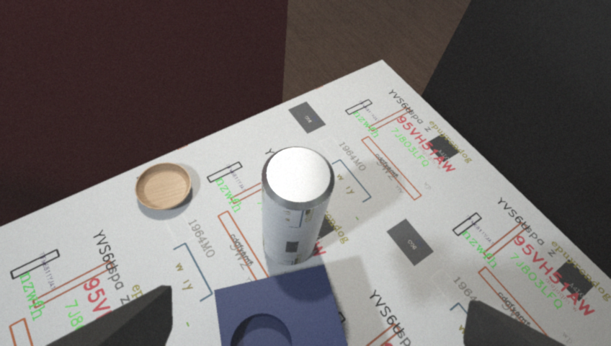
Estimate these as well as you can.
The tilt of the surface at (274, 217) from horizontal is 90 degrees.
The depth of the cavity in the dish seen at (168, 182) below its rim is 9 mm.
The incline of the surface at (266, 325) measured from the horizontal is 0 degrees.
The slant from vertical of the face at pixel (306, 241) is 0 degrees.
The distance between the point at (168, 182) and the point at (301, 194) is 201 mm.
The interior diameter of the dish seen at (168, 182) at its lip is 53 mm.
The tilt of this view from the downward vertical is 32 degrees.
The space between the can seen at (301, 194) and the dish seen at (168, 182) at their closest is 88 mm.
